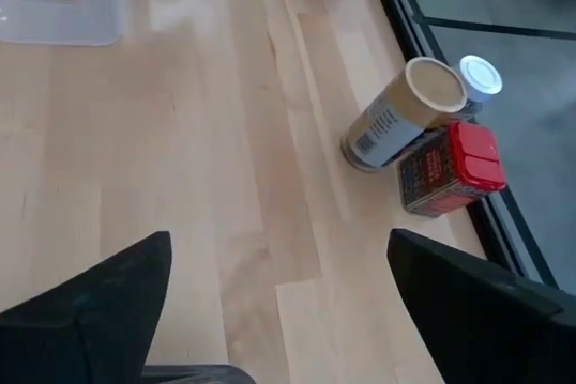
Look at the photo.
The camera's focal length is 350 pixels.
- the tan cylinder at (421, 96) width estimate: 0.05 m
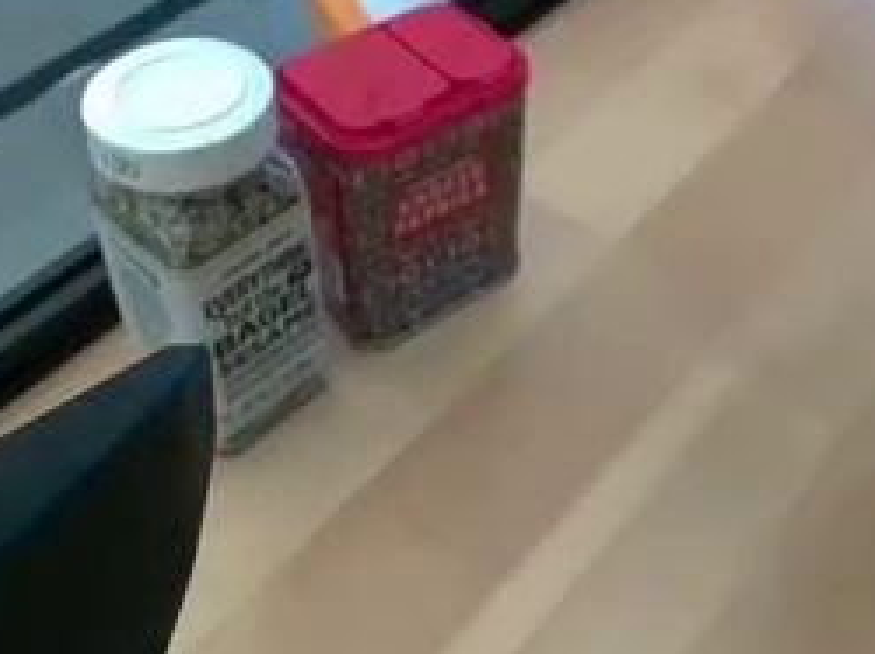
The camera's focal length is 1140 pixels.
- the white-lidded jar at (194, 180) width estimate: 0.05 m
